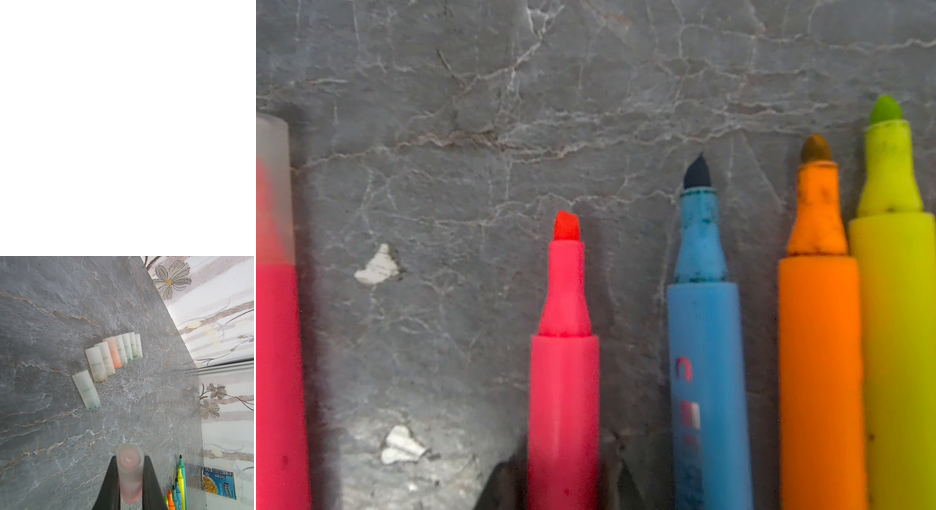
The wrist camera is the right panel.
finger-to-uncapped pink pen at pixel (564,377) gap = 1.0 in
